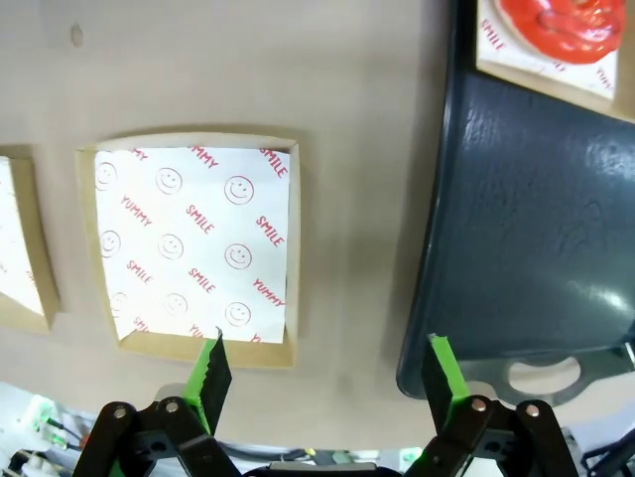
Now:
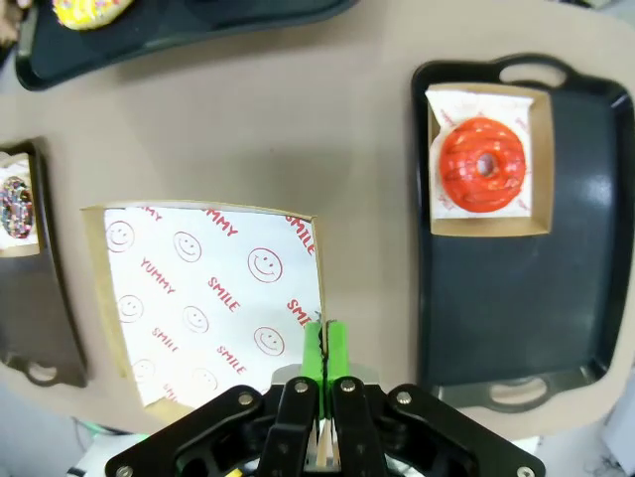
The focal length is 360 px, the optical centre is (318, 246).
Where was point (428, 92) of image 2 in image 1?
out of view
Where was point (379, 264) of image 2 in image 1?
[358, 129]
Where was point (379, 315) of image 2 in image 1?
[348, 227]
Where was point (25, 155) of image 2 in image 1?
out of view
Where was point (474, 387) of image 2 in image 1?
[489, 364]
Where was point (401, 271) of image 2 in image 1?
[398, 147]
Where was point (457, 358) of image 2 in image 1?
[472, 317]
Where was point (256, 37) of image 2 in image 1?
out of view
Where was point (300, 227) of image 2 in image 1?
moved
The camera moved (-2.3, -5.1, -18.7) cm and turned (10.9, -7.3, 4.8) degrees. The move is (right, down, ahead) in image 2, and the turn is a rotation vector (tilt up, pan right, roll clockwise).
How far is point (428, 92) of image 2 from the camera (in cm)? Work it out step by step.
Same point in image 1: out of view, so can't triangulate
Depth ~ 30.1 cm
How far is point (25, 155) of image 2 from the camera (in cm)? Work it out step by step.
Same point in image 1: out of view, so can't triangulate
Depth ~ 36.9 cm
